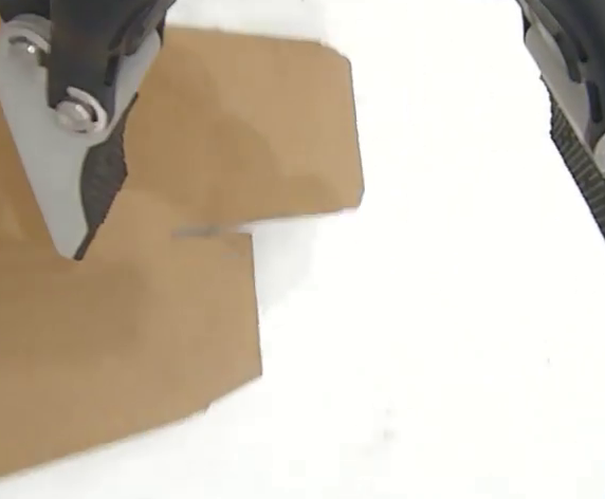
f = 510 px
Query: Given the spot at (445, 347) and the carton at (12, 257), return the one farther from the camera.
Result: The spot at (445, 347).
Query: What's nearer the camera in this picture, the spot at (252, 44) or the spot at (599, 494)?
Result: The spot at (252, 44).
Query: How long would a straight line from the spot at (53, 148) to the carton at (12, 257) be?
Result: 102 millimetres.
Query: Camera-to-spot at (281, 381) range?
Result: 251 millimetres.
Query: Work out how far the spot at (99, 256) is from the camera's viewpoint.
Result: 200 millimetres.
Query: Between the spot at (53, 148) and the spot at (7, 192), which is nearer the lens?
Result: The spot at (53, 148).
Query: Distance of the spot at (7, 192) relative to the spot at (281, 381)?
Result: 141 millimetres.
